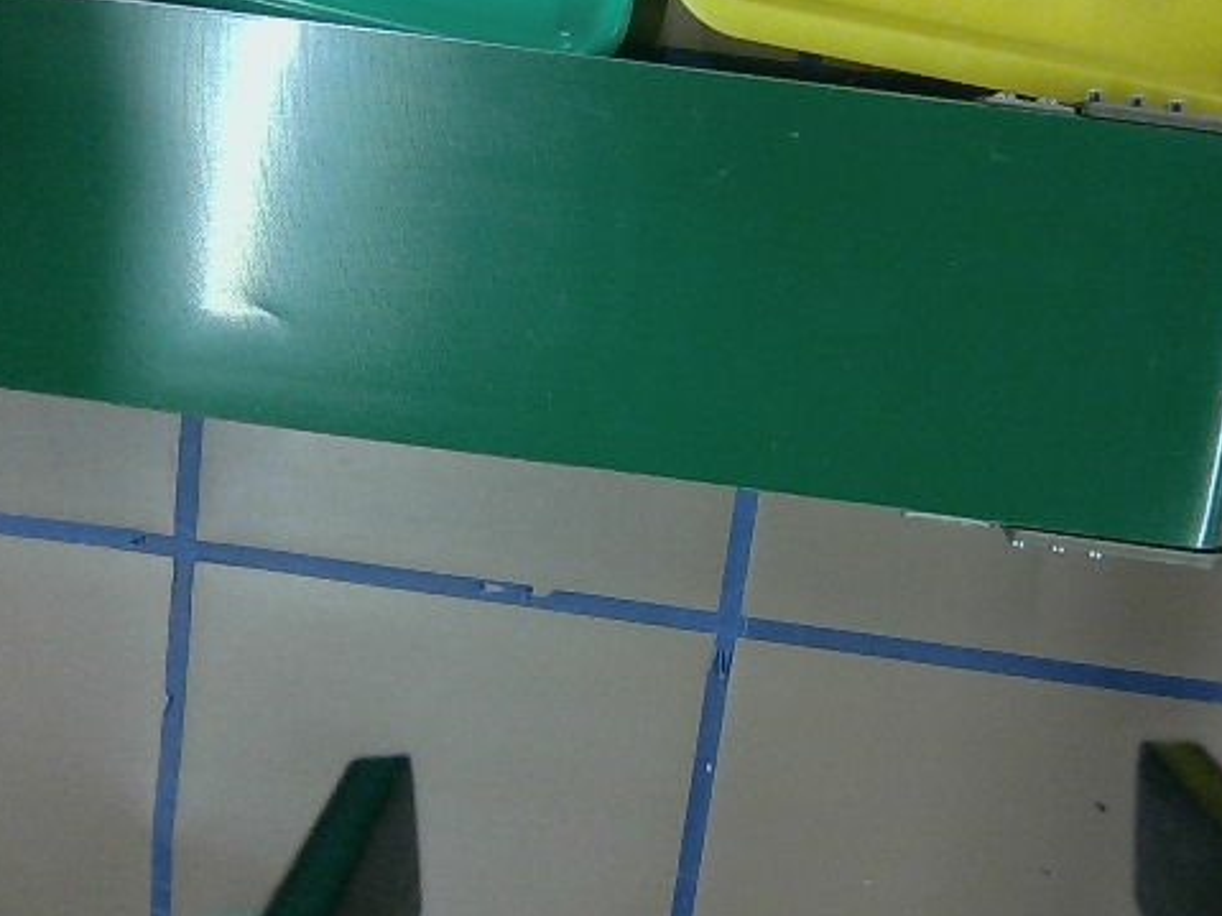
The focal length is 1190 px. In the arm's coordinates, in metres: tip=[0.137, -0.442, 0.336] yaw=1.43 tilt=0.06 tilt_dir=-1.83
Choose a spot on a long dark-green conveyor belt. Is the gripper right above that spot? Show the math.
Long dark-green conveyor belt: at (922, 304)
Going straight down, the gripper lands at: (758, 428)
Offset right in the image ≈ 0.059 m
Offset up in the image ≈ 0.044 m
Image right, in the arm's axes = (cos(yaw), sin(yaw)) = (cos(1.43), sin(1.43)) = (0.140, 0.990)
Image up, in the arm's axes = (-sin(yaw), cos(yaw)) = (-0.990, 0.140)
Move = offset right × image right + offset up × image up = 0.059 × (0.140, 0.990) + 0.044 × (-0.990, 0.140) = (-0.035, 0.065) m
Target = tip + move = (0.137, -0.442) + (-0.035, 0.065) = (0.102, -0.377) m
Distance to move = √((-0.035)² + 0.065²) = 0.074 m
Lined up (within 0.02 m)? 0.074 ≥ 0.02, so no
